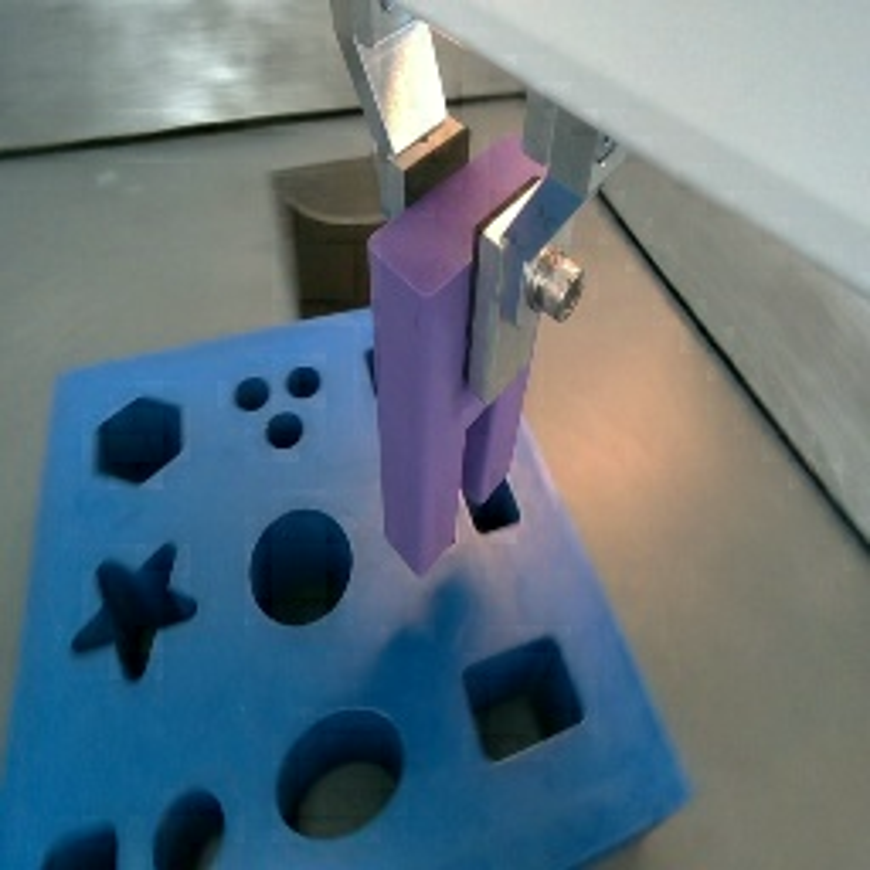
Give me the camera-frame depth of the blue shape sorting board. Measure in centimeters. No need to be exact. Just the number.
21
